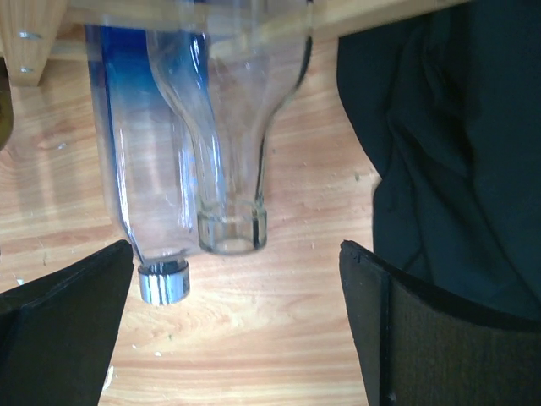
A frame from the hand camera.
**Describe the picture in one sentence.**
Two glass bottles lie near wooden bars on a wood-grain surface, with dark cloth to the right and two dark gripper fingers in the foreground.

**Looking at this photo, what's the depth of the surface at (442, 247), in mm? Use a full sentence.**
The surface at (442, 247) is at a depth of 257 millimetres.

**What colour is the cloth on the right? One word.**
Black

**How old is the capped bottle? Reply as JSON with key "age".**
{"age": "can't tell from the photo"}

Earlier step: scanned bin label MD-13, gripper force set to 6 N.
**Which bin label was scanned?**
The scanned bin label was MD-13.

